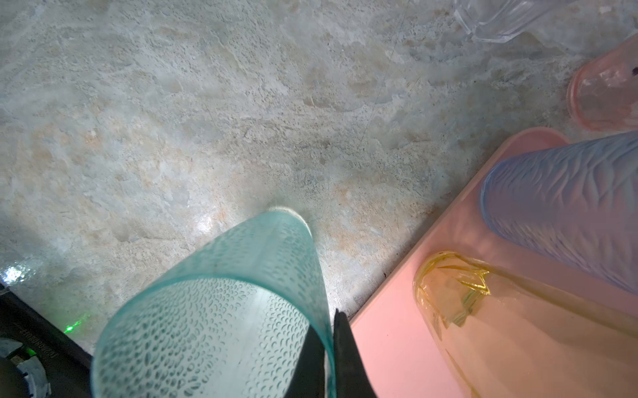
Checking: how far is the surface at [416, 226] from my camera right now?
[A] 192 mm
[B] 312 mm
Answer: [A] 192 mm
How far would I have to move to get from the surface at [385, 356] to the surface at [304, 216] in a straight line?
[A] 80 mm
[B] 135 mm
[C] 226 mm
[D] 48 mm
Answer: [B] 135 mm
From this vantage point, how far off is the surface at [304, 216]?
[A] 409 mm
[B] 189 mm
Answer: [B] 189 mm
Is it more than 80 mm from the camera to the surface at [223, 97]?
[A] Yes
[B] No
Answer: [A] Yes
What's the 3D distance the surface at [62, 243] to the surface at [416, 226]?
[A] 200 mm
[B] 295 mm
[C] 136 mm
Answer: [B] 295 mm
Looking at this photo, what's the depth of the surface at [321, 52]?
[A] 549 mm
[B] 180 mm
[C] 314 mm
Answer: [B] 180 mm
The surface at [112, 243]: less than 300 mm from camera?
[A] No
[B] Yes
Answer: [B] Yes
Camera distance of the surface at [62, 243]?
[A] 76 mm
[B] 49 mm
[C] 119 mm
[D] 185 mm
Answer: [D] 185 mm
